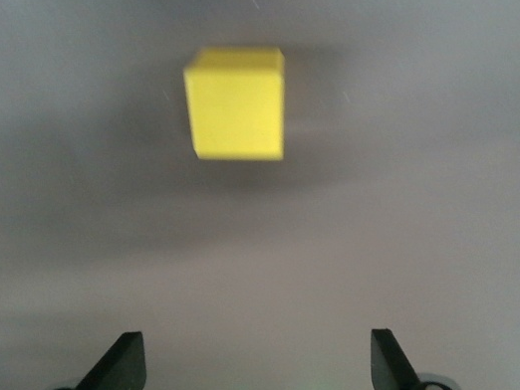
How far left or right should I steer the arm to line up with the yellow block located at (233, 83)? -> left 0.6 in
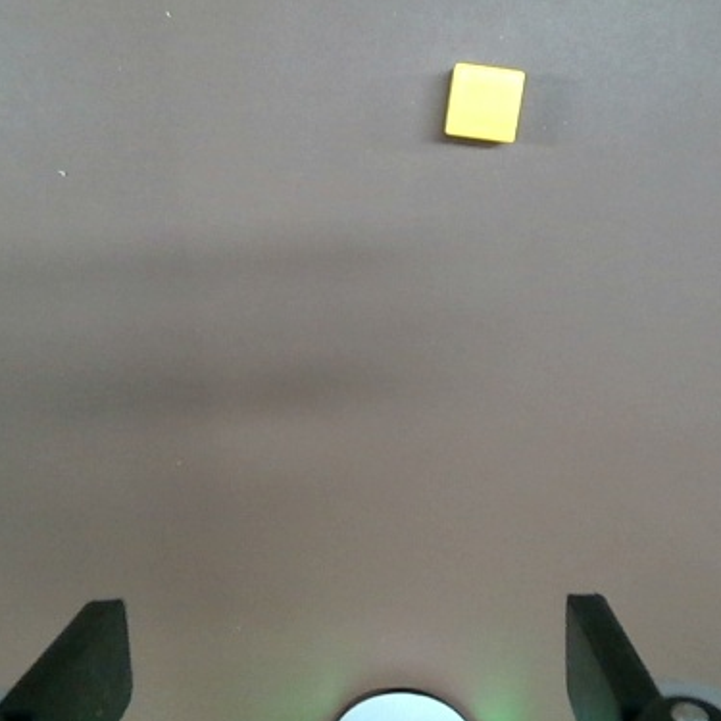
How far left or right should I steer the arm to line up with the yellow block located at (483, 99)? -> right 3.0 in
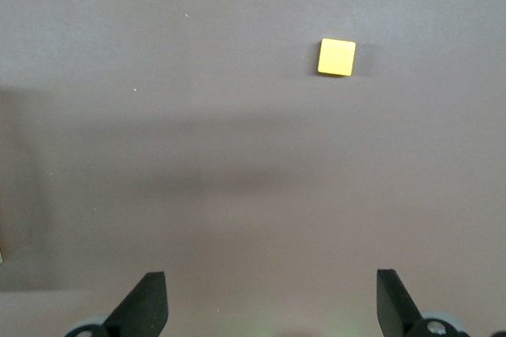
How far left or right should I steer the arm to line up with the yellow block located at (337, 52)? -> right 3.0 in
